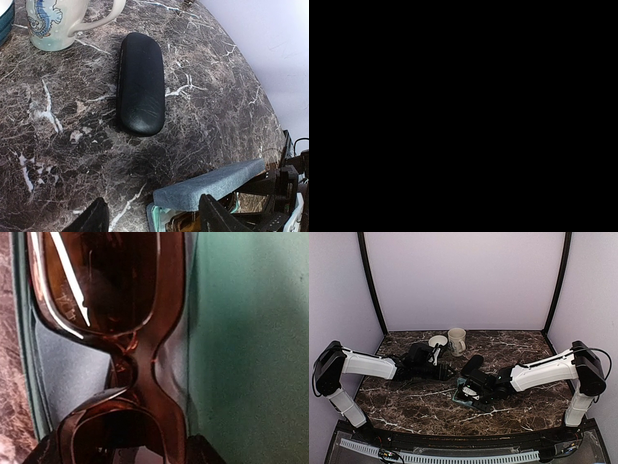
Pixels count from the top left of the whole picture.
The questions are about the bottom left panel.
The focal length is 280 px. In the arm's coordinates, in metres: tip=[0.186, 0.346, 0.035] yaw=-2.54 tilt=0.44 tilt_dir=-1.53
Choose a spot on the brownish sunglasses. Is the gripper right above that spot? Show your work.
Brownish sunglasses: pixel (113, 314)
Where the gripper would land: (123, 449)
Error right in the image ≈ -0.003 m
Error up in the image ≈ 0.050 m
Image right, in the arm's axes = (cos(yaw), sin(yaw)) = (cos(-2.54), sin(-2.54)) = (-0.824, -0.566)
Image up, in the arm's axes = (-sin(yaw), cos(yaw)) = (0.566, -0.824)
Move = error right × image right + error up × image up = -0.003 × (-0.824, -0.566) + 0.050 × (0.566, -0.824) = (0.031, -0.040) m
Target = tip + move = (0.186, 0.346) + (0.031, -0.040) = (0.217, 0.306) m
Distance to move = √(0.031² + (-0.040)²) = 0.051 m
Lined up (within 0.02 m)? 0.051 ≥ 0.02, so no
